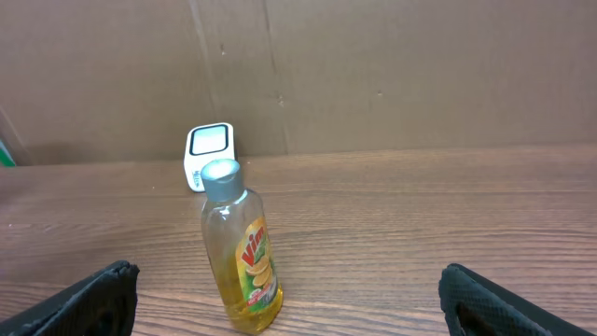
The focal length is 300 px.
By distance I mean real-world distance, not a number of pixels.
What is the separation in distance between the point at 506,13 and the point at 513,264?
1.281 ft

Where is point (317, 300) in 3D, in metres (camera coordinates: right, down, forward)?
(0.022, 0.136, 0.307)

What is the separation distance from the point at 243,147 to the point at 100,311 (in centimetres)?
61.1

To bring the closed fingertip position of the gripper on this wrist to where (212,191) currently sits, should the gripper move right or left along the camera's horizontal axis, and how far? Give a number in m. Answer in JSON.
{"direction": "left", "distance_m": 0.064}

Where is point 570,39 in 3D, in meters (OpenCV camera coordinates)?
(0.428, -0.198, 0.468)

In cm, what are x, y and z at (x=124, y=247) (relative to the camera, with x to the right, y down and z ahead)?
(-24.4, 11.6, 42.9)

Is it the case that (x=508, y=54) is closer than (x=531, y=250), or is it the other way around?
(x=531, y=250)

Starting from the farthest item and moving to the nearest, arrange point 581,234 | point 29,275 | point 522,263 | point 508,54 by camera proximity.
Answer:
point 508,54, point 29,275, point 581,234, point 522,263

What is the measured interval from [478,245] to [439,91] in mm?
303

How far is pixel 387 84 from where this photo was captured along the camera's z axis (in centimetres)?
55.5

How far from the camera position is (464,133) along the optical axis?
56.5 centimetres

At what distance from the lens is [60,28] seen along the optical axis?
645mm

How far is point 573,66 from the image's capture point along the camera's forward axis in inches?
19.01

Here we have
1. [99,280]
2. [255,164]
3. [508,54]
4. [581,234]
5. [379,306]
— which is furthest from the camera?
[255,164]

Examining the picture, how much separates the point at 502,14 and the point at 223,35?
475mm

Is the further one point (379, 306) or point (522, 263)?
point (522, 263)

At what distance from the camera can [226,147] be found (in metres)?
0.551

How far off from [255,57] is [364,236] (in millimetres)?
396

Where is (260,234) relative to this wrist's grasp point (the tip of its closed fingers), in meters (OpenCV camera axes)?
(-0.030, 0.023, 0.161)

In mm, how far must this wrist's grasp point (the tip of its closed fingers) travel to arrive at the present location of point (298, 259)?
280

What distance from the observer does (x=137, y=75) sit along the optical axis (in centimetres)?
65.4

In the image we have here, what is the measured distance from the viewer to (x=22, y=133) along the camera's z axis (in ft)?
2.654

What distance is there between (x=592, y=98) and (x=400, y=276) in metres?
0.479

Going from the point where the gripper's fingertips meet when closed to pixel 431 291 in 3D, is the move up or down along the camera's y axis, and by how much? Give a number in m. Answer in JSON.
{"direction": "down", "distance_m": 0.089}

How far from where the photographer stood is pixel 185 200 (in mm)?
531

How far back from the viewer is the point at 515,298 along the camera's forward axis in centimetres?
7.0
